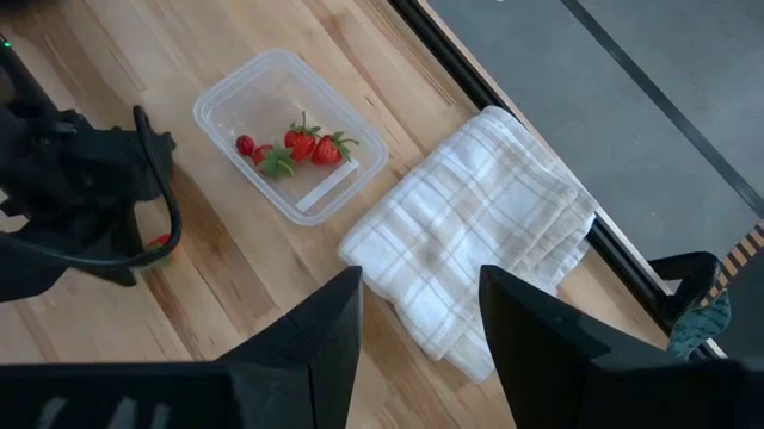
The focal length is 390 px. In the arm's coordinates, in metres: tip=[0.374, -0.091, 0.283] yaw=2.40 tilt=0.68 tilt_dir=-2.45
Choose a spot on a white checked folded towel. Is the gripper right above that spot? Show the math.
White checked folded towel: at (479, 238)
Spot straight below the gripper: (370, 324)
Error right in the image ≈ 0.111 m
Error up in the image ≈ 0.086 m
Image right, in the arm's axes = (cos(yaw), sin(yaw)) = (cos(2.40), sin(2.40)) = (-0.737, 0.675)
Image up, in the arm's axes = (-sin(yaw), cos(yaw)) = (-0.675, -0.737)
Move = error right × image right + error up × image up = 0.111 × (-0.737, 0.675) + 0.086 × (-0.675, -0.737) = (-0.140, 0.012) m
Target = tip + move = (0.374, -0.091) + (-0.140, 0.012) = (0.234, -0.079) m
Length of the move = √((-0.140)² + 0.012²) = 0.141 m
Lined up (within 0.02 m)? 0.141 ≥ 0.02, so no
